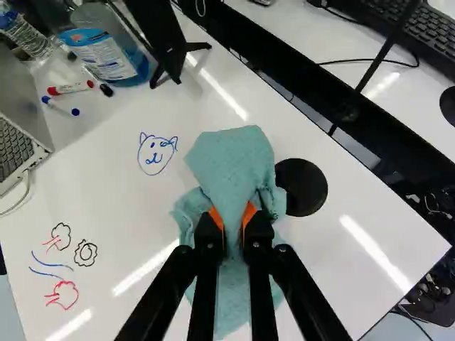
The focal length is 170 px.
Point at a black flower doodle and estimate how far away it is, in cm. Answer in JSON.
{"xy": [85, 253], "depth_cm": 28.0}
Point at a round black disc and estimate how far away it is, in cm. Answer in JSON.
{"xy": [305, 187], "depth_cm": 25.6}
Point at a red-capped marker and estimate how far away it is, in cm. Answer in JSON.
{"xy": [70, 88], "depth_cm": 37.8}
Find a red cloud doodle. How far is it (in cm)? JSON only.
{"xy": [65, 294], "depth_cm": 26.7}
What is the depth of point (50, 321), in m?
0.258
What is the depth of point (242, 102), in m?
0.314
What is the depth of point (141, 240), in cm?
27.3
